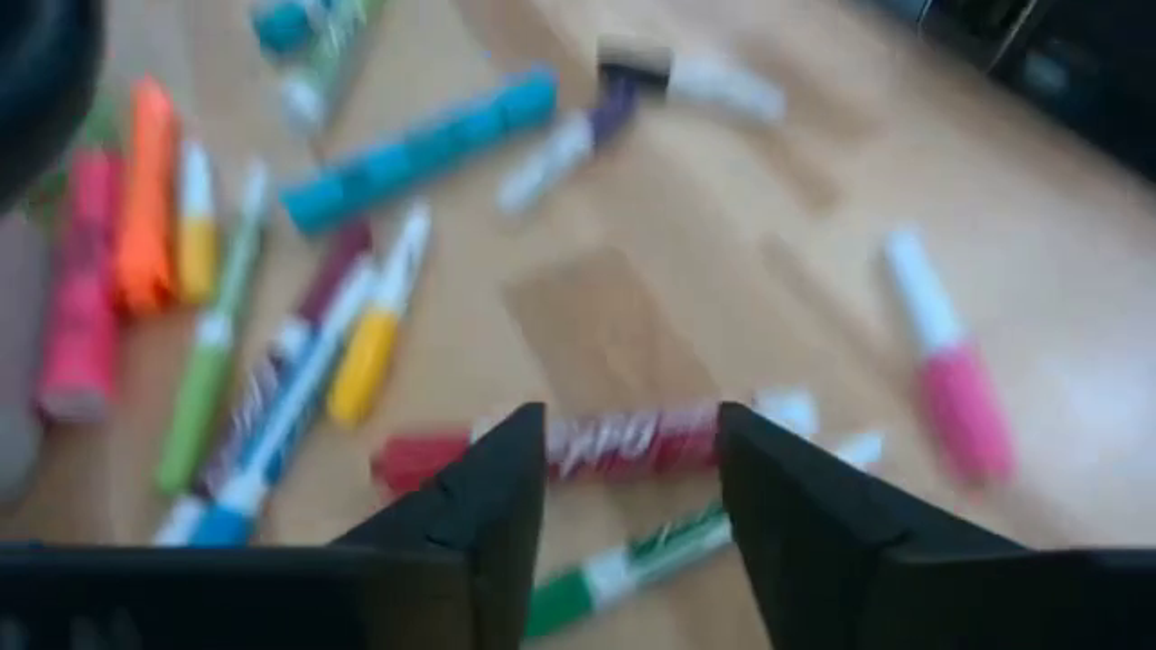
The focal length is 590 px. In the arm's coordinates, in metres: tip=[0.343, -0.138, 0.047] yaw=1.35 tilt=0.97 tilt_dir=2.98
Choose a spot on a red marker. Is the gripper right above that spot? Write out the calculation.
Red marker: at (596, 445)
Spot straight below the gripper: (642, 530)
Gap right in the picture ≈ -0.010 m
Gap up in the picture ≈ 0.018 m
Picture right, in the arm's axes = (cos(yaw), sin(yaw)) = (cos(1.35), sin(1.35)) = (0.219, 0.976)
Picture up, in the arm's axes = (-sin(yaw), cos(yaw)) = (-0.976, 0.219)
Move = gap right × picture right + gap up × picture up = -0.010 × (0.219, 0.976) + 0.018 × (-0.976, 0.219) = (-0.020, -0.006) m
Goal = tip + move = (0.343, -0.138) + (-0.020, -0.006) = (0.323, -0.144) m
Length of the move = √((-0.020)² + (-0.006)²) = 0.021 m
Lined up (within 0.02 m)? 0.021 ≥ 0.02, so no
